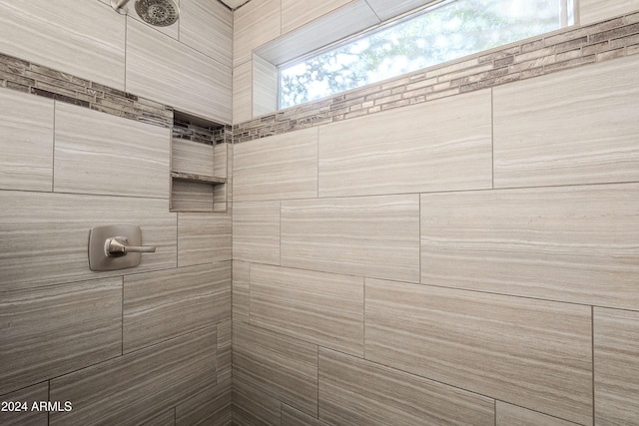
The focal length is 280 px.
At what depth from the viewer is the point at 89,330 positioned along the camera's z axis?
3.17 ft

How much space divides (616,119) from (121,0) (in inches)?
61.4

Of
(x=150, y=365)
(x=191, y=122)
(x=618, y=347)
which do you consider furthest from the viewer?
(x=191, y=122)

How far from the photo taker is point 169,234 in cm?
119

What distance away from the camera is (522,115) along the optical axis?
2.53ft

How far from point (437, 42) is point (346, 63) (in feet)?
1.29

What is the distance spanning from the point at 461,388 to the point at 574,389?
0.27 meters

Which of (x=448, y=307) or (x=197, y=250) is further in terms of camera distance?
(x=197, y=250)

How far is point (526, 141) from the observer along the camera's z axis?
2.50 ft

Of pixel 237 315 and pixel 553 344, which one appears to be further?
pixel 237 315

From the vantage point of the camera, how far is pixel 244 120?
56.1 inches

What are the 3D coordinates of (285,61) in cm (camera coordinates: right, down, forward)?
(-18, -80, 148)

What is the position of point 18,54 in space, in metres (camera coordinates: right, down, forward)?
(-0.91, -0.48, 0.84)

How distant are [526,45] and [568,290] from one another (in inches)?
26.4

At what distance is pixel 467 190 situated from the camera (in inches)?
33.0

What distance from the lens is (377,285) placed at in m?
1.00

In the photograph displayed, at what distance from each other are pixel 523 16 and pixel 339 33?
2.26 ft

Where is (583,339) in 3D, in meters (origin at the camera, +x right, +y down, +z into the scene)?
(0.65, 0.31, 0.69)

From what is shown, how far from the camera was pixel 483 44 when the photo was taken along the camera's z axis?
955 millimetres

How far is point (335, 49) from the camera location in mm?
1325

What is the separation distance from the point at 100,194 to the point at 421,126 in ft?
3.75

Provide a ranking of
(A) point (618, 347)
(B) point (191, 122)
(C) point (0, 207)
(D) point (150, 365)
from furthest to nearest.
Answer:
1. (B) point (191, 122)
2. (D) point (150, 365)
3. (C) point (0, 207)
4. (A) point (618, 347)
